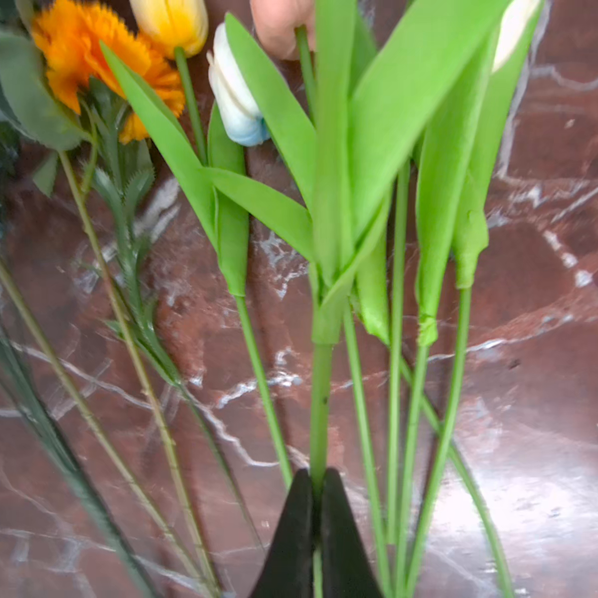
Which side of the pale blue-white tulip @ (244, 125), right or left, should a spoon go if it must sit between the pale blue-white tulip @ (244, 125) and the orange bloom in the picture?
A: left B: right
A
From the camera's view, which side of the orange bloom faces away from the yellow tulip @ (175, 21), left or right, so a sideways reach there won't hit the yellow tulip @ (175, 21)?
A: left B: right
A
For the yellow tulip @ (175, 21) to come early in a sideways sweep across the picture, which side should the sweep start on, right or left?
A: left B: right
A
